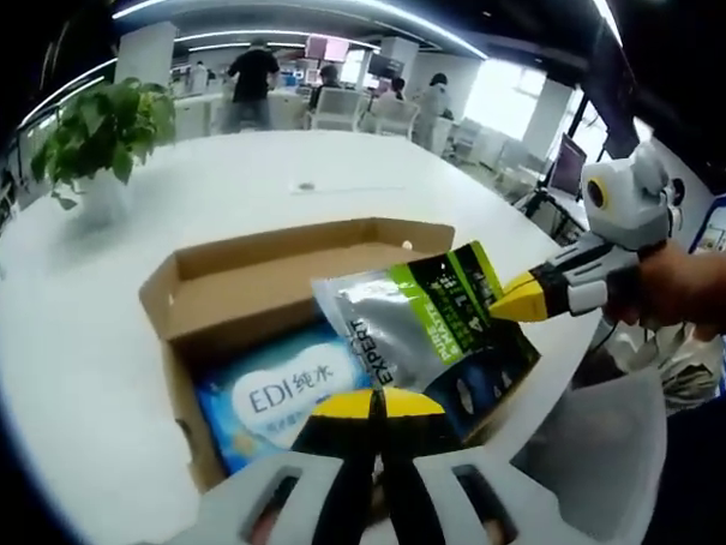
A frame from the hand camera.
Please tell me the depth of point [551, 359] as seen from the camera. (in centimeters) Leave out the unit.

30.2

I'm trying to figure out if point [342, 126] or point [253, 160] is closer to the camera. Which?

point [253, 160]

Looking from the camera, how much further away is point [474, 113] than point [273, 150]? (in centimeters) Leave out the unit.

339.7

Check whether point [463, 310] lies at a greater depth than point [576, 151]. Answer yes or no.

No.

